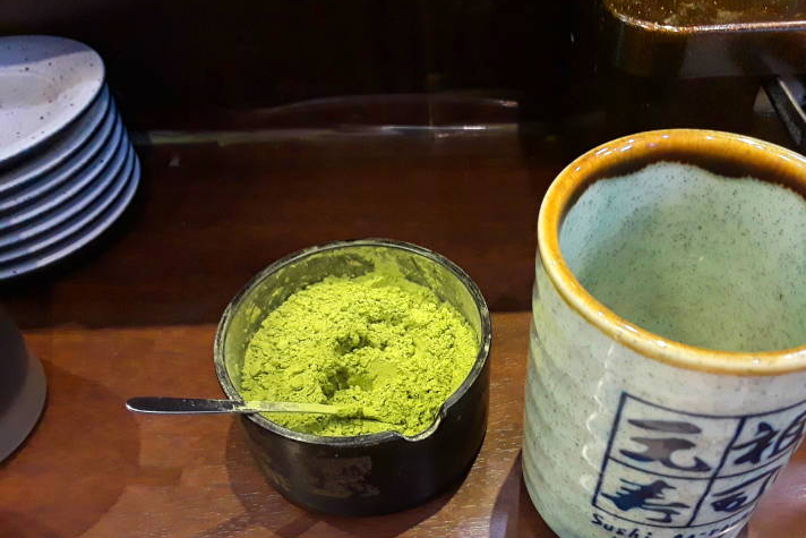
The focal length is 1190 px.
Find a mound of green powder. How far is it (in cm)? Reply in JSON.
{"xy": [360, 353], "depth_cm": 32.4}
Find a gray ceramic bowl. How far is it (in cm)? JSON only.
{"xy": [373, 454], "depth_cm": 29.1}
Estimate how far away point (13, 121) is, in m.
0.385
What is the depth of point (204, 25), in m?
0.411
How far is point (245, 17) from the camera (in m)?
0.409
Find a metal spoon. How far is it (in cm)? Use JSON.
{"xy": [241, 408], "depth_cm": 29.2}
